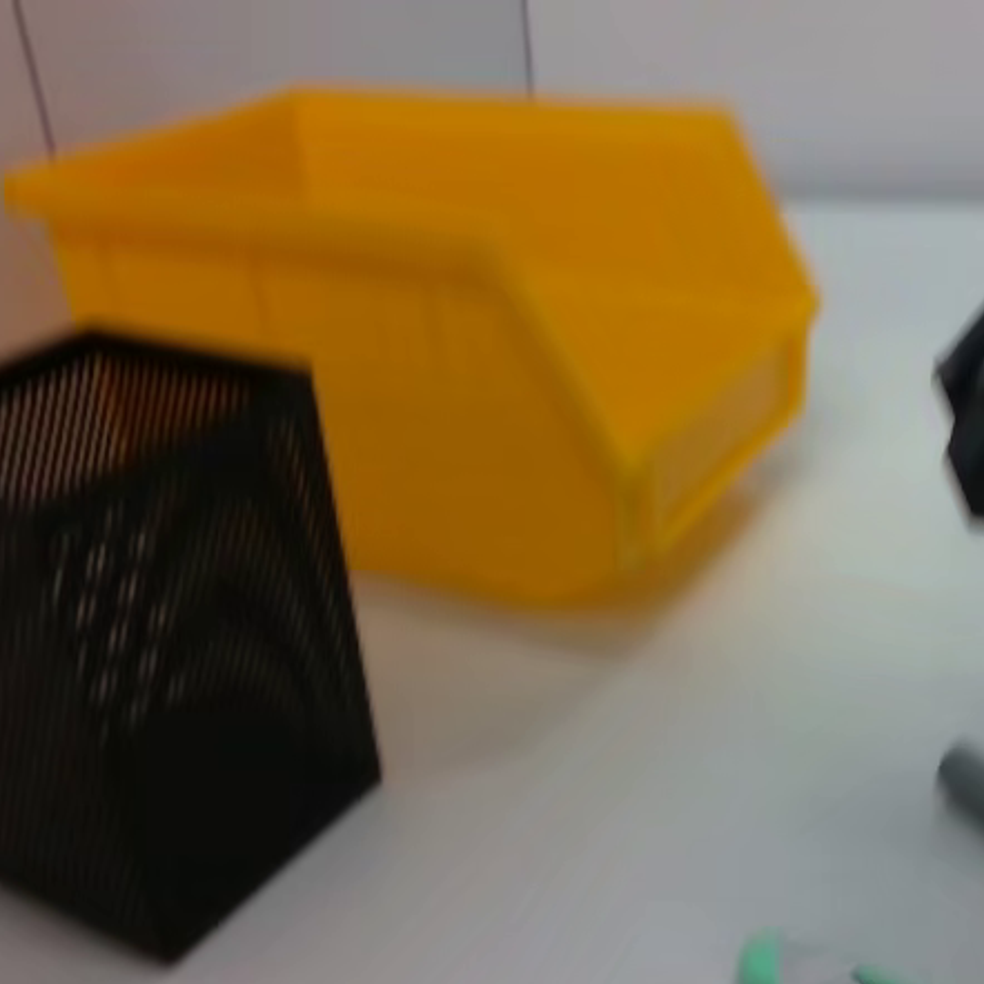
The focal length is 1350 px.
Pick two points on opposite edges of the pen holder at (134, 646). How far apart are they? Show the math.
Actual span ~ 13.9 cm
Edge pixels: (156, 343), (156, 958)
Apparent span = 958 - 343 = 615 px
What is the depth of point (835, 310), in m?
0.642
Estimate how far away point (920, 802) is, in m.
0.331
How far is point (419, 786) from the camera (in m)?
0.347
